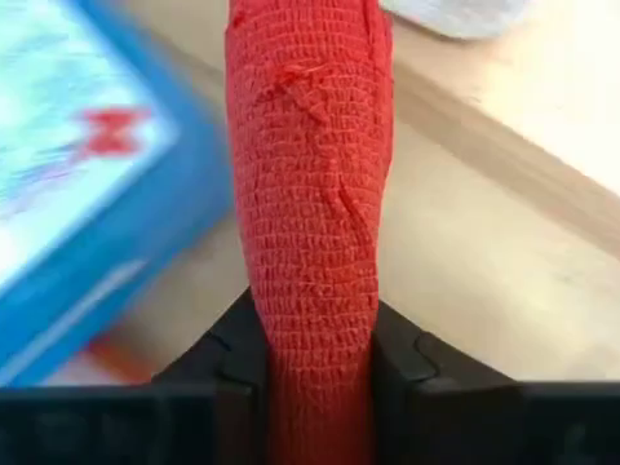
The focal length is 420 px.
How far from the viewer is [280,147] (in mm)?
76

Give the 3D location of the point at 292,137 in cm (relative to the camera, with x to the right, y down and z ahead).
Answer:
(-0.3, -1.7, 7.6)

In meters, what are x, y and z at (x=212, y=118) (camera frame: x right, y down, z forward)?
(-0.035, -0.040, 0.146)

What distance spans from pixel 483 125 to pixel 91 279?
0.454 feet

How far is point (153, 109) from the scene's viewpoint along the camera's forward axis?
4.93 inches

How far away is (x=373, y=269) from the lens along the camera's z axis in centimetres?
7.9

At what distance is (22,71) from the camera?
0.385ft

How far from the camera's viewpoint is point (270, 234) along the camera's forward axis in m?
0.077

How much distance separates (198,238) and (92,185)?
0.038m

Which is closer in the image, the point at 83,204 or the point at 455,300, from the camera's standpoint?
the point at 83,204

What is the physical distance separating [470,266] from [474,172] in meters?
0.033

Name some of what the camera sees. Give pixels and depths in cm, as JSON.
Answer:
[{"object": "red roll", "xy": [308, 194], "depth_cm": 7.5}]

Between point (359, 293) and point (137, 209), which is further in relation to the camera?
point (137, 209)

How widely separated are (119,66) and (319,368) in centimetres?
10.9

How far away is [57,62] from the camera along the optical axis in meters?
0.119

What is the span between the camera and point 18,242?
11.1 centimetres

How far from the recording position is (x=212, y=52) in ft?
0.491
